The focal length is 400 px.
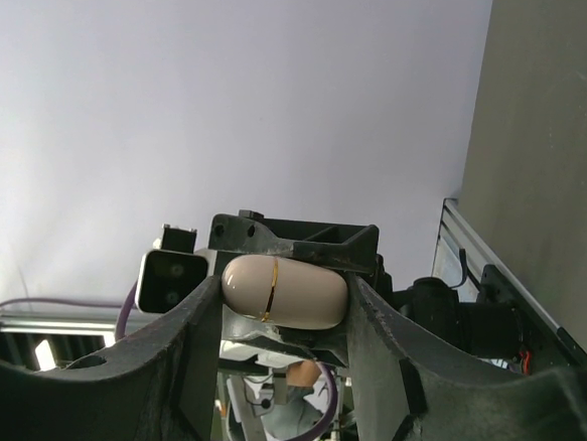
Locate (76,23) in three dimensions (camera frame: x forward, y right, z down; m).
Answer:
(0.613, -0.335, -0.303)

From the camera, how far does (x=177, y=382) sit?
7.8cm

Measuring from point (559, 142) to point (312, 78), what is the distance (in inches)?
14.63

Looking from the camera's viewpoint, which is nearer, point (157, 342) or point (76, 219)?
point (157, 342)

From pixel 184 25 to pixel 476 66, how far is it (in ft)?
1.489

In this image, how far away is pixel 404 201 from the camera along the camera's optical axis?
0.703 m

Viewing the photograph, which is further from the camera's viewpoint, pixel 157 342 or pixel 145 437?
pixel 157 342

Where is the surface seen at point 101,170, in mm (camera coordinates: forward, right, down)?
(703, -342, -88)

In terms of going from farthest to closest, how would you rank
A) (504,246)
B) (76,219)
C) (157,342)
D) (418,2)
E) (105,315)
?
(105,315)
(76,219)
(418,2)
(504,246)
(157,342)

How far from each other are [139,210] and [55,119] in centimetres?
20.3

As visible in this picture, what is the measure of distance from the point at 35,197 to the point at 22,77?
0.212 metres

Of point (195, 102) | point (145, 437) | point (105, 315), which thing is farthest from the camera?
point (105, 315)

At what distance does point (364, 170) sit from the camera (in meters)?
0.685

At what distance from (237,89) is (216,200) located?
19.8 centimetres

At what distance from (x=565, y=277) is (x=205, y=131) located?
1.791 feet

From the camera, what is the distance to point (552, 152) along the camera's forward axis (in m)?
0.391

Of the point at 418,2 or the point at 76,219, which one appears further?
the point at 76,219

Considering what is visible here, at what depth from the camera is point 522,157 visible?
1.466ft

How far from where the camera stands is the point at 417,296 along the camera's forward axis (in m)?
0.410

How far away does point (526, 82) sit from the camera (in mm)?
441

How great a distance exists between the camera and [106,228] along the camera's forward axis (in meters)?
0.748

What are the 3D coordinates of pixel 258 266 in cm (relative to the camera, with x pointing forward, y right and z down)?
(13.2, -1.2, 1.5)

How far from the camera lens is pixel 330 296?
0.133 meters
